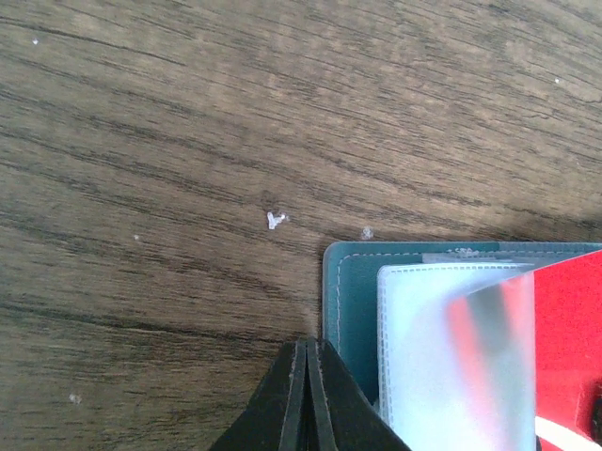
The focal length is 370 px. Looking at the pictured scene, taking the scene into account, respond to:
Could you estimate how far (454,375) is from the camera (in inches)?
3.90

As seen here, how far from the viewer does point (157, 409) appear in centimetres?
8.8

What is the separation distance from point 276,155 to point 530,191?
88mm

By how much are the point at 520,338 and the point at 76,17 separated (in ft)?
0.463

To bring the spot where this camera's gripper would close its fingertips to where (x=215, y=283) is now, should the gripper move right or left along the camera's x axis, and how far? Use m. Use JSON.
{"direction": "left", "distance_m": 0.023}

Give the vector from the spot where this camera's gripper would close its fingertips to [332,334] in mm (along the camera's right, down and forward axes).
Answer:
(7, -6, 5)

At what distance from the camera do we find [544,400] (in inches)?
4.05

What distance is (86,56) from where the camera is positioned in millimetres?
86

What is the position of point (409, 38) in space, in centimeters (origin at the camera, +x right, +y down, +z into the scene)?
(3.2, -5.8, 11.2)

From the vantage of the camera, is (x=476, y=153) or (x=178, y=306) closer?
(x=178, y=306)

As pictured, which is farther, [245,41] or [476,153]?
[476,153]

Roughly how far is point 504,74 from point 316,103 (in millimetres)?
69

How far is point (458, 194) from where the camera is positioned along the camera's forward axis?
115mm

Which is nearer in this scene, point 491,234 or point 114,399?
point 114,399

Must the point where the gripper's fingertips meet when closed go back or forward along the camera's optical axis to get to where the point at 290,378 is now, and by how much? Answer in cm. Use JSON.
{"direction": "back", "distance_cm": 2.5}

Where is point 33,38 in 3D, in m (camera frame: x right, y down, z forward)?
(-0.062, -0.043, 0.083)

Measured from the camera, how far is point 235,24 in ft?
0.316

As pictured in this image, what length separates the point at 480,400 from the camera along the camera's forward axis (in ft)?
0.326

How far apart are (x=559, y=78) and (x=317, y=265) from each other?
0.111 meters

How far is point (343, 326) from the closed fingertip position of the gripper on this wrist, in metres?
0.014

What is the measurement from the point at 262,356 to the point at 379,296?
0.035 metres

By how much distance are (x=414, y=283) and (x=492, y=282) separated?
0.076ft

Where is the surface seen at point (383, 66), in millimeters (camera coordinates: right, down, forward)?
(23, -48, 109)

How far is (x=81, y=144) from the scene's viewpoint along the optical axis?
0.085 m

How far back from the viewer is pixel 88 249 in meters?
0.085
